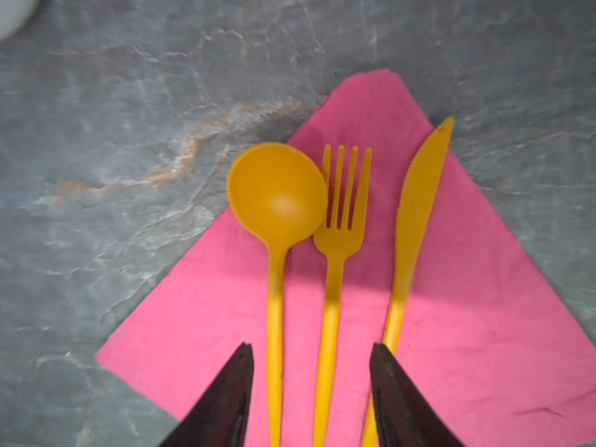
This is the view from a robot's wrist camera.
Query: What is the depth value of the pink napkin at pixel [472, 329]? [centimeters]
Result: That's 11.9 centimeters.
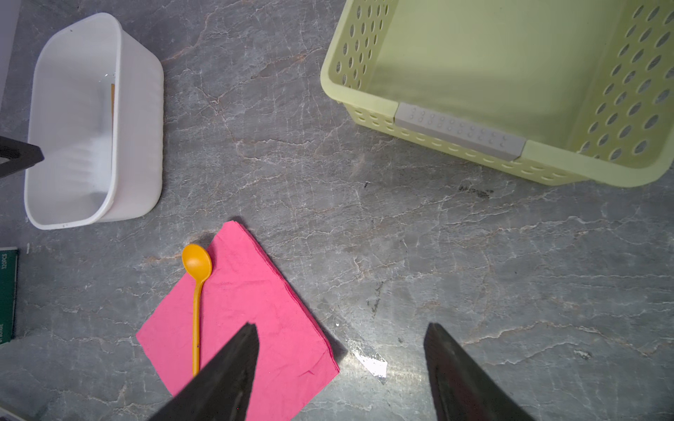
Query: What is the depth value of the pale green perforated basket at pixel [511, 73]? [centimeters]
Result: That's 21.7 centimeters.
